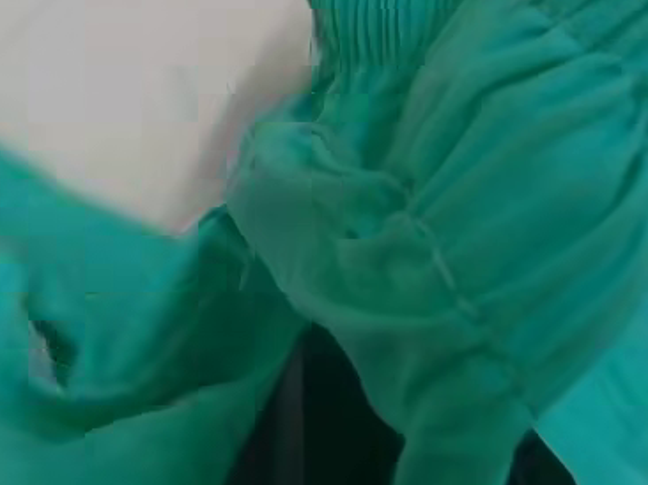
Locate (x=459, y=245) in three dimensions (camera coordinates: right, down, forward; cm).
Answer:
(1.2, 0.0, 6.2)

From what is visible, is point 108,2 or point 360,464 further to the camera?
point 108,2

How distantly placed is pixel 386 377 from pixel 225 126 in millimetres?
232

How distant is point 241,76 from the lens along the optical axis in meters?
0.30

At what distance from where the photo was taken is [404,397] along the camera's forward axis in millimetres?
62

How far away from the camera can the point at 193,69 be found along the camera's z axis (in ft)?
0.97

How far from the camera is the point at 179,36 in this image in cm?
30.7

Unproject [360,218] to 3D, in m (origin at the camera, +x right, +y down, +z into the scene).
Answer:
(0.004, -0.002, 0.068)

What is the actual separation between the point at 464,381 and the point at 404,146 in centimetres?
2.4

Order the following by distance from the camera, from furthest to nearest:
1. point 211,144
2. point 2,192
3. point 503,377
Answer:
point 211,144
point 2,192
point 503,377

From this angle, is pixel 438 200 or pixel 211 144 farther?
pixel 211 144

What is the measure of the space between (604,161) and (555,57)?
13 mm

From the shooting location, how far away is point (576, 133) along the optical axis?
6.4 centimetres

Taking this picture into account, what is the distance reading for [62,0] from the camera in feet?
1.02

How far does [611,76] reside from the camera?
0.218ft

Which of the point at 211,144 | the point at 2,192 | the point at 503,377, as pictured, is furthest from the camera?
the point at 211,144

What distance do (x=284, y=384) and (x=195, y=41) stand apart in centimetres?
26.7

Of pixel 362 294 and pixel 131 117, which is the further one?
pixel 131 117

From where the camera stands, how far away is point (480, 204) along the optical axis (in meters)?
0.06

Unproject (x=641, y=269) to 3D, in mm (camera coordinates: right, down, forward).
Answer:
(28, 2, 62)

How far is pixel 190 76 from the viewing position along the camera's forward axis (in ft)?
0.97
